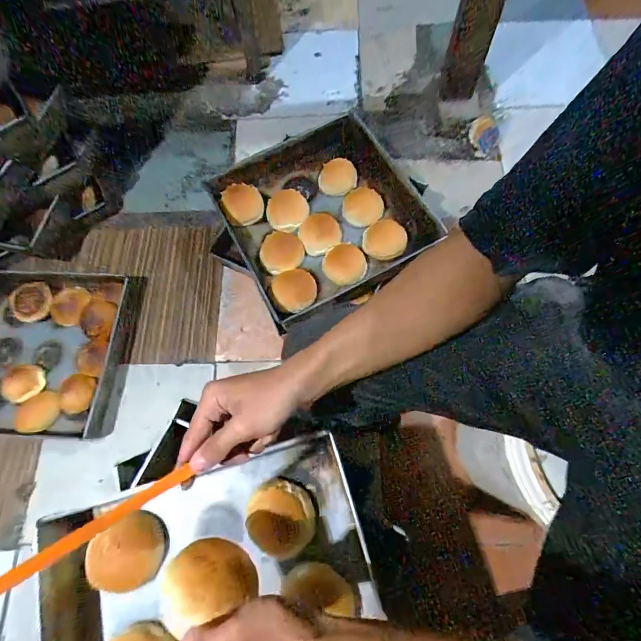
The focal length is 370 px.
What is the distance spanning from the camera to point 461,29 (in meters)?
0.989

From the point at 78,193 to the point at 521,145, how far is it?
129.3 centimetres

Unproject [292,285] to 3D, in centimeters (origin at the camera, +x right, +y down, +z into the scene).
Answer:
(-6.3, -7.8, 83.4)

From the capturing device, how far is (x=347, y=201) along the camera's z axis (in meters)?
0.886

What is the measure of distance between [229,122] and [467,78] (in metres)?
0.738

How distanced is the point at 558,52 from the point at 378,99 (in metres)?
0.635

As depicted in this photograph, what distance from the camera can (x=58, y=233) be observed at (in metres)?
1.042

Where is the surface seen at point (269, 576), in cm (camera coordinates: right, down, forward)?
(-7.2, 36.0, 51.9)

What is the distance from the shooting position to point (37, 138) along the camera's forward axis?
84.9cm

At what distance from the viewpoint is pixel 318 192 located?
3.173ft

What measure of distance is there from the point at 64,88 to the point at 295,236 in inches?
20.89

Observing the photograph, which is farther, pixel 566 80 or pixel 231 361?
pixel 566 80

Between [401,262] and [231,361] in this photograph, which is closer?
[401,262]

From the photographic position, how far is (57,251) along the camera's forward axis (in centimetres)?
106.9

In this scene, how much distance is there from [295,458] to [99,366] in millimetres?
623

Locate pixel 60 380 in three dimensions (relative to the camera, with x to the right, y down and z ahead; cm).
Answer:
(-66.1, 15.1, 94.6)

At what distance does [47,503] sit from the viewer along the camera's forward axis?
0.811m

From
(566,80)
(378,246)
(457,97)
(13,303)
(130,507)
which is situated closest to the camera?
(130,507)

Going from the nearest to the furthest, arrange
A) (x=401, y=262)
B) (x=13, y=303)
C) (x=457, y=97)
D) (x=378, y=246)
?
(x=401, y=262) < (x=378, y=246) < (x=13, y=303) < (x=457, y=97)

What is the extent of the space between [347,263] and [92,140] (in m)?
0.718

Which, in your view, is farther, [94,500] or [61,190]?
[61,190]

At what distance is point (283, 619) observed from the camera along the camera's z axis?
34.4 cm

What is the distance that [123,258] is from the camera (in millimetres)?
1126
